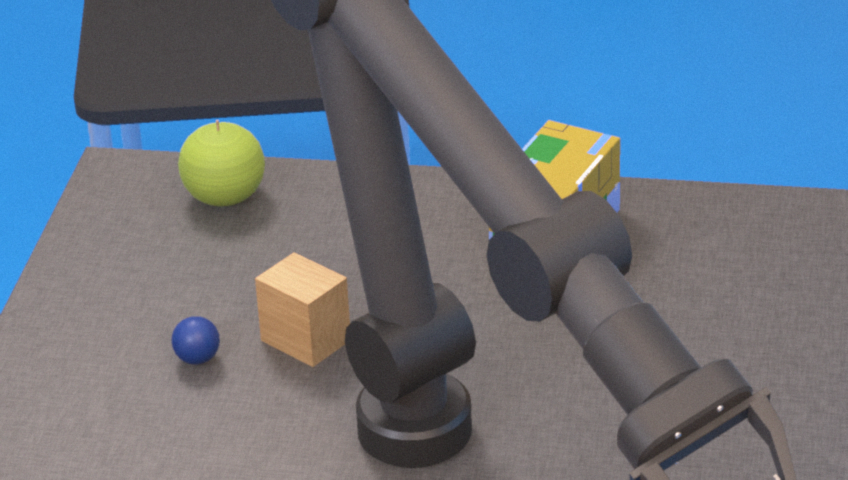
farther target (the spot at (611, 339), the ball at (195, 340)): The ball at (195, 340).
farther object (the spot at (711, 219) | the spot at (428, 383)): The spot at (711, 219).
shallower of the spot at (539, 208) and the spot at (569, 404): The spot at (539, 208).
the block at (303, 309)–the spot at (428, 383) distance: 0.16 metres.
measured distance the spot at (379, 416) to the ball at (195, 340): 0.19 metres.
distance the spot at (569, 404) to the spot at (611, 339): 0.32 metres.
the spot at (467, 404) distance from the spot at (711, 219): 0.37 metres.
